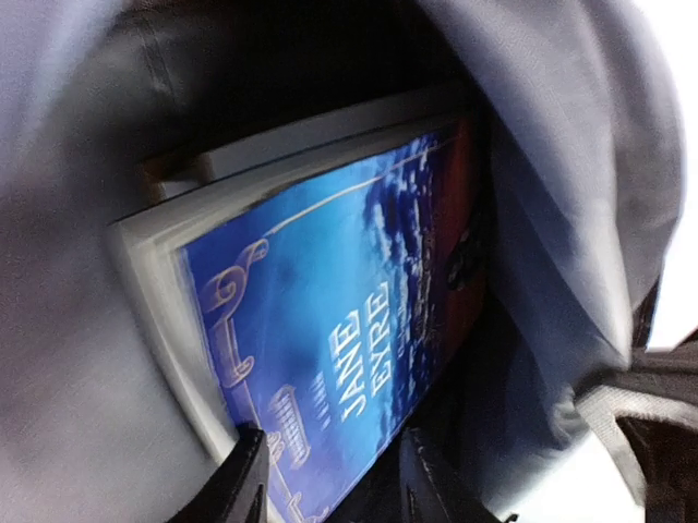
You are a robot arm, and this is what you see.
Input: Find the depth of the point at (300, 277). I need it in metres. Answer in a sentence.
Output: The point at (300, 277) appears at a camera distance of 0.094 metres.
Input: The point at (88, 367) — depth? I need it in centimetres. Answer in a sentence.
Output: The camera sees the point at (88, 367) at a depth of 12.2 centimetres.
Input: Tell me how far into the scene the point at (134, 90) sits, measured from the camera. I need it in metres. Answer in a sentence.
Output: The point at (134, 90) is at a depth of 0.124 metres.
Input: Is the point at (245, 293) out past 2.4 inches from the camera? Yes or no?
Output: yes
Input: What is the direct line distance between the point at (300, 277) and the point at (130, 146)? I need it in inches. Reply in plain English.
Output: Straight-line distance, the point at (300, 277) to the point at (130, 146): 3.6 inches.
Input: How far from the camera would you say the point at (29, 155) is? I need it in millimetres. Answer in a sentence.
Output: The distance from the camera to the point at (29, 155) is 98 millimetres.
